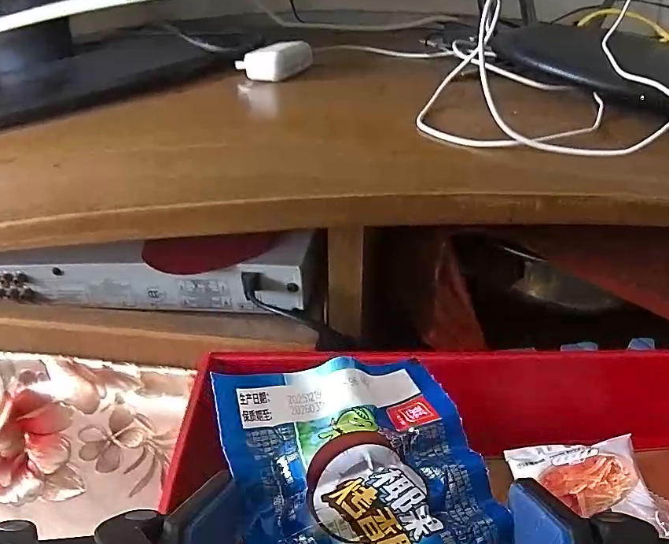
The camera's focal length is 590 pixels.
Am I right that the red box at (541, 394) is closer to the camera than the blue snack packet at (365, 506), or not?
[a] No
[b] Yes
[a]
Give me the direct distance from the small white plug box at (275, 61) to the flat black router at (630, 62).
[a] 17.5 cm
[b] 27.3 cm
[b]
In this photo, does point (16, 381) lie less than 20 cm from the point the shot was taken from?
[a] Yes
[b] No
[b]
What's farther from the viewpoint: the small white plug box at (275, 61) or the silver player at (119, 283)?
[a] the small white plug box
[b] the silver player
[a]
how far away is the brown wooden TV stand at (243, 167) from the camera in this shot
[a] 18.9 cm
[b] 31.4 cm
[b]
